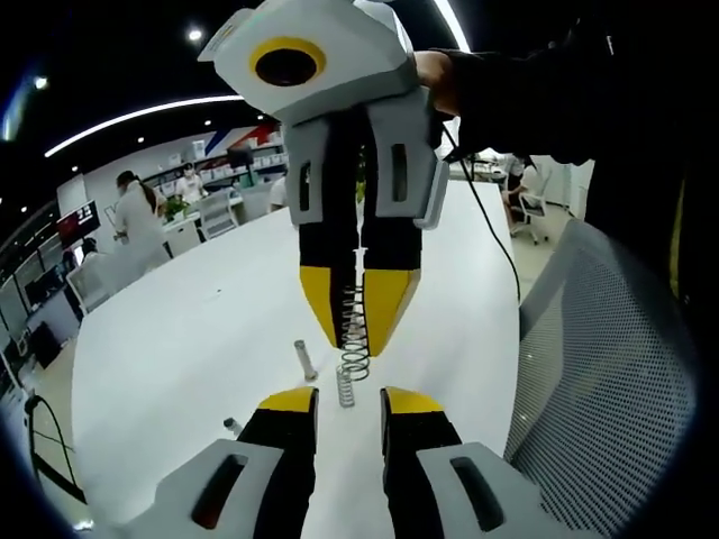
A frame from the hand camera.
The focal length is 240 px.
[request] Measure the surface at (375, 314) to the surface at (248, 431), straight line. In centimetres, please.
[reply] It's about 7.2 cm.
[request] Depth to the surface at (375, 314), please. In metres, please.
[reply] It's 0.106 m away.
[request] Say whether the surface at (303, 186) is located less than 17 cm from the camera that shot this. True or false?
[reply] true
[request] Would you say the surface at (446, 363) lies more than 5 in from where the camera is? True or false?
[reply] true
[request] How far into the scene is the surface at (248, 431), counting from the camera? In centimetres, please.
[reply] 6.1 cm.
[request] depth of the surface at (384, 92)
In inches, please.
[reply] It's roughly 3.2 in from the lens.
